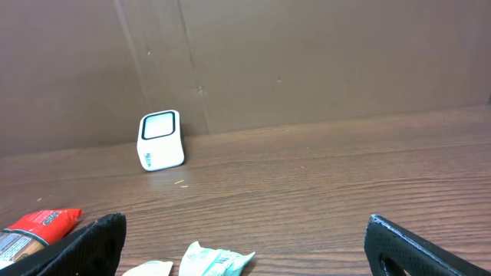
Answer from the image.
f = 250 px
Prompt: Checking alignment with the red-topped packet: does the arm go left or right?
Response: left

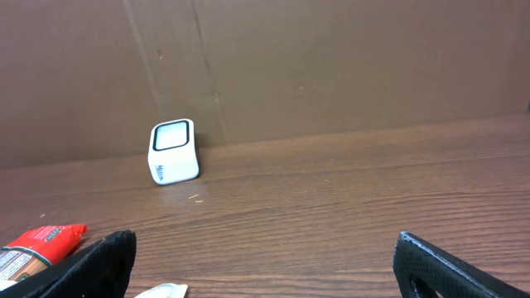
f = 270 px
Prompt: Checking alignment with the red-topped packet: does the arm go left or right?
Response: left

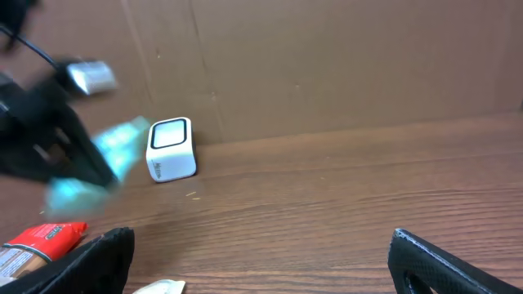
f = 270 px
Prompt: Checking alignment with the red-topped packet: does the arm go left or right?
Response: left

